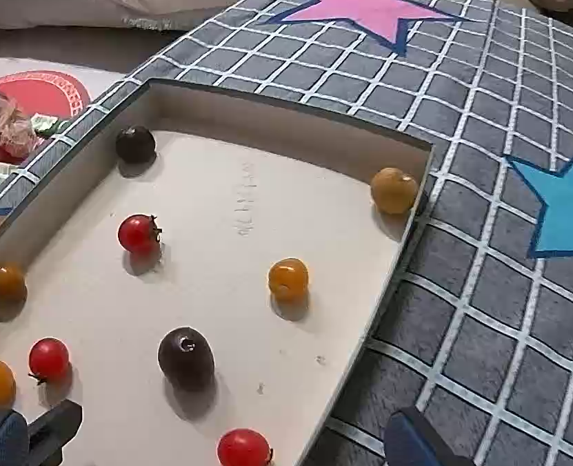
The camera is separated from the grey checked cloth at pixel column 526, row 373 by 18.4 cm.
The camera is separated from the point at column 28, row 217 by 23.0 cm.
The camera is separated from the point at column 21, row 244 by 22.8 cm.
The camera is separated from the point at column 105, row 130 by 27.3 cm.
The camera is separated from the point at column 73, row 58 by 158.2 cm.
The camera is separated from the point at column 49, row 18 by 152.3 cm.
